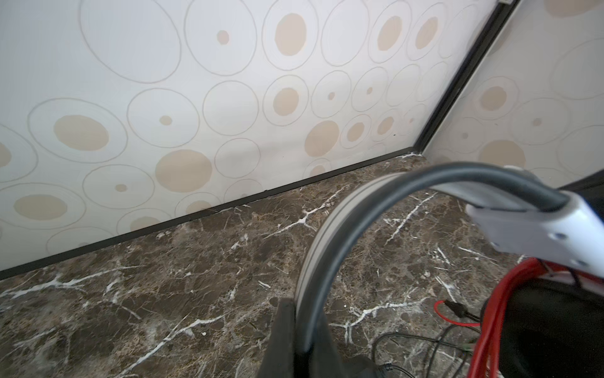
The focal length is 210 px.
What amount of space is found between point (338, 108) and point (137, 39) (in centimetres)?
38.9

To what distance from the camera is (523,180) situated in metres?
0.077

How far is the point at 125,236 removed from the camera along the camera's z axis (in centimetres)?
44.8

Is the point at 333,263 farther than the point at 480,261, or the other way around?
the point at 480,261

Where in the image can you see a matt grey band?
(327, 235)

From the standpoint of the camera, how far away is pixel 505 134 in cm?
57.1

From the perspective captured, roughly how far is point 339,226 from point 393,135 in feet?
2.325

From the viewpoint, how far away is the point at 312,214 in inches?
20.51

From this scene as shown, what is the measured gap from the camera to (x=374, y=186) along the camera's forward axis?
0.080 metres

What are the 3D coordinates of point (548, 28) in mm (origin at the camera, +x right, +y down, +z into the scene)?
(546, -328, 462)

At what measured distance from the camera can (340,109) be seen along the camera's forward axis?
519mm

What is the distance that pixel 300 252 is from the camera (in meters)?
0.455

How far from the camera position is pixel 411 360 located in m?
0.356

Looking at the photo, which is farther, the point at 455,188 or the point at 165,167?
the point at 165,167

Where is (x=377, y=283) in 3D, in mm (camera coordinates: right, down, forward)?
(160, 180, 432)

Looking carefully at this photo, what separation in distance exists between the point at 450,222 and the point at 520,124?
29.1 centimetres

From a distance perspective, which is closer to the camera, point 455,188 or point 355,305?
point 455,188

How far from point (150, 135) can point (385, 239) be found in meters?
0.518
